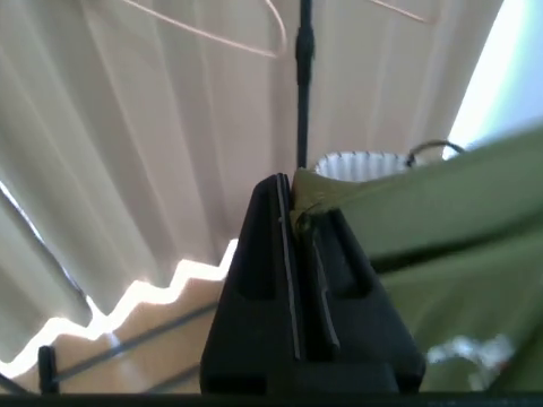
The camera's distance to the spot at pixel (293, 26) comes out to 31.6 inches.
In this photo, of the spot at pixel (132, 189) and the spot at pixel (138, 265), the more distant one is the spot at pixel (138, 265).
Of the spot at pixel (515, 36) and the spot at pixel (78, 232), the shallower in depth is the spot at pixel (78, 232).
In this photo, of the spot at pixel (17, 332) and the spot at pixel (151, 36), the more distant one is the spot at pixel (17, 332).
